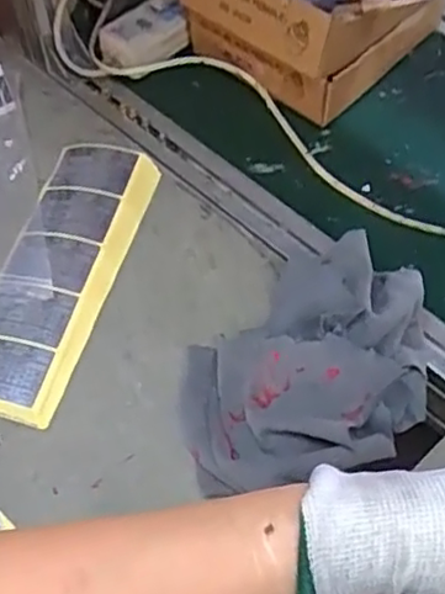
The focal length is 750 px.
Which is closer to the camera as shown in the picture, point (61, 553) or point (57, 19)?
point (61, 553)

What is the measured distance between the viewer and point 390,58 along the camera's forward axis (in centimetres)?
79.8

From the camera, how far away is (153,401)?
1.907 ft

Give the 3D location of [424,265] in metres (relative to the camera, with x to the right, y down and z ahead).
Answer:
(0.179, -0.027, 0.662)

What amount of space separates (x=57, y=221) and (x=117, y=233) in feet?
0.176

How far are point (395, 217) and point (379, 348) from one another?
0.191m

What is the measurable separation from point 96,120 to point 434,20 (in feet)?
1.269

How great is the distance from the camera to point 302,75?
28.84 inches

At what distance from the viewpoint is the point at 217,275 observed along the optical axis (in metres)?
0.659

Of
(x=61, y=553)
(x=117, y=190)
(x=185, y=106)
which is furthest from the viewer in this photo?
(x=185, y=106)

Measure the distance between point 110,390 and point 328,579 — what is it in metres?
0.371

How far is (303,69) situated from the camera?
72.6cm

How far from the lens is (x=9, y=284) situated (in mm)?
623

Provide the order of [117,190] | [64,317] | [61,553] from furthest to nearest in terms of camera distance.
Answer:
[117,190]
[64,317]
[61,553]

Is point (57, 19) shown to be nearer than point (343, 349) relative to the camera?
No

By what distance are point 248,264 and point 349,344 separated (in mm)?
151

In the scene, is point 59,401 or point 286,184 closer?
point 59,401

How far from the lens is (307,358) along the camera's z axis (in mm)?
547

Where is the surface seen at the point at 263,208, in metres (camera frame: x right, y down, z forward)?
(0.038, -0.079, 0.709)

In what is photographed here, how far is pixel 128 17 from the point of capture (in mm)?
824

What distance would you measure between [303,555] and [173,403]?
1.146ft

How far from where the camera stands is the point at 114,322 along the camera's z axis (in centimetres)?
62.4

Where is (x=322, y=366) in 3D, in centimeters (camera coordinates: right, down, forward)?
(7.3, 5.1, 54.4)
